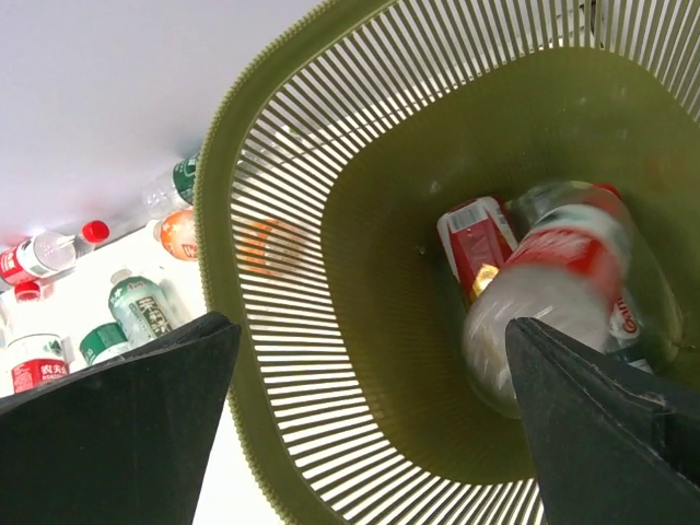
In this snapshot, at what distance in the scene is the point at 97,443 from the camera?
0.078 meters

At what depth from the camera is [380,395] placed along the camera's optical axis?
270 mm

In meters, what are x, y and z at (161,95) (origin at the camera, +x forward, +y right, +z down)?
(0.516, -0.201, -0.179)

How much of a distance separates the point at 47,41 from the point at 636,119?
48.7 cm

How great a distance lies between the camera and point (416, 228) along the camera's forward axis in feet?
1.259

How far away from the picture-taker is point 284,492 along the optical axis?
19.0cm

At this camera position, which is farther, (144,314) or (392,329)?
(144,314)

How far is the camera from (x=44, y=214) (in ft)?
2.261

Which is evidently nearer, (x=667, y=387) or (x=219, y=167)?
(x=667, y=387)

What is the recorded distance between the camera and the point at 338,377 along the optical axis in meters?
0.253

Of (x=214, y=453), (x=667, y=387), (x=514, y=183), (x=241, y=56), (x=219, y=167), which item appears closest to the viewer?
(x=667, y=387)

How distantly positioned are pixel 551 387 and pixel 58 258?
31.25 inches

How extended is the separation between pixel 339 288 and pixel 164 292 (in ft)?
1.430

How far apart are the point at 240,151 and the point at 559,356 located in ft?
0.625

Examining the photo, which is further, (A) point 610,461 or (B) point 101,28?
(B) point 101,28

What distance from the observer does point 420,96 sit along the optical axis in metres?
0.297

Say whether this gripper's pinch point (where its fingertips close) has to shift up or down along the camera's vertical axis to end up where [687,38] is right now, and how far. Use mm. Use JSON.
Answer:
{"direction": "up", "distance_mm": 129}

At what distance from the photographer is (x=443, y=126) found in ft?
1.057

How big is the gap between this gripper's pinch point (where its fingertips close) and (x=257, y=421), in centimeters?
8.8

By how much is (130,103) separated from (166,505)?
0.512 meters

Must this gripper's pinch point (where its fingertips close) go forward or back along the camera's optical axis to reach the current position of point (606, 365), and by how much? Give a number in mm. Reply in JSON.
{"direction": "back", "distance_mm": 57}

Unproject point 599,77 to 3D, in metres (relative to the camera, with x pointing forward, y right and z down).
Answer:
(0.277, 0.153, -0.113)

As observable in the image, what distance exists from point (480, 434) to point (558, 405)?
0.209 metres

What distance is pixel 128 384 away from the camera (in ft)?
0.289

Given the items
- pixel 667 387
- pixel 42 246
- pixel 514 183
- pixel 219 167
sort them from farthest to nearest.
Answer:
pixel 42 246
pixel 514 183
pixel 219 167
pixel 667 387

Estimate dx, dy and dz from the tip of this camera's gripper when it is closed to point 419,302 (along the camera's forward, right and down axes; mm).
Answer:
(222, 49, 14)

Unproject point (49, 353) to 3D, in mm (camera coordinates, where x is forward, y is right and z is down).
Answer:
(697, -428, 131)
